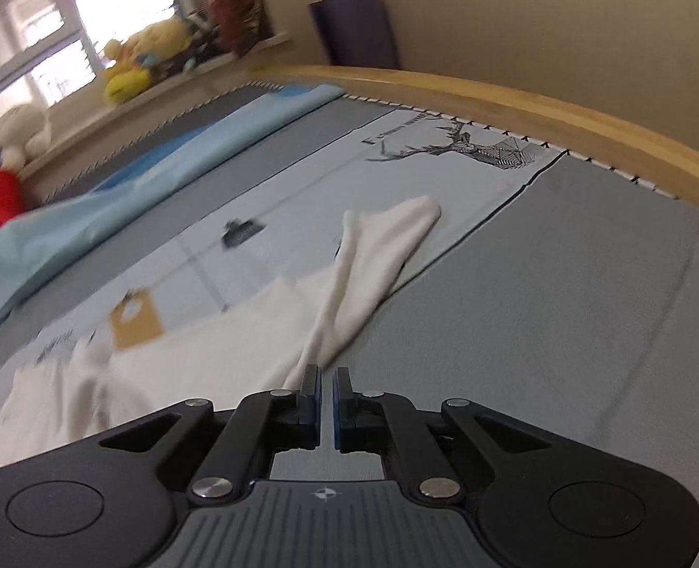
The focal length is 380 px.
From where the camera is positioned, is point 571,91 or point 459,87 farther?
point 571,91

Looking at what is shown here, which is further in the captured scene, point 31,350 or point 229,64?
point 229,64

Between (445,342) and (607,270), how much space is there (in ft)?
0.529

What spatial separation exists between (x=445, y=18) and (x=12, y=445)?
1.243 meters

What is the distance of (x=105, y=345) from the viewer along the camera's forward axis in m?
0.368

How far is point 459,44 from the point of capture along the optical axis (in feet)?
2.861

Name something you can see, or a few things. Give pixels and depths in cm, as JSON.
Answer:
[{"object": "wooden bed rail", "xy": [537, 110], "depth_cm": 43.1}]

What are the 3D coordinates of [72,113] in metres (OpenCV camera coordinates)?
(-1.298, -0.818, 1.352)

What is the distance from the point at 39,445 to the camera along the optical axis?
27.7 cm

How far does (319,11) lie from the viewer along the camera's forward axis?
37.00 inches

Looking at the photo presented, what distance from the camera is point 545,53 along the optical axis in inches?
27.02

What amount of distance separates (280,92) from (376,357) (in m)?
0.858

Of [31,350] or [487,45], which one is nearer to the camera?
[31,350]

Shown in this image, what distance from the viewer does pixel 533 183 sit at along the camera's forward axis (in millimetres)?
387

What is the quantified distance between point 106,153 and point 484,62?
3.787 ft

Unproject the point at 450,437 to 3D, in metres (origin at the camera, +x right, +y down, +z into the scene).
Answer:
(0.023, 0.035, 0.081)

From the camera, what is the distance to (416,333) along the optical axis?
0.289m

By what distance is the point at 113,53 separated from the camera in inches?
39.71
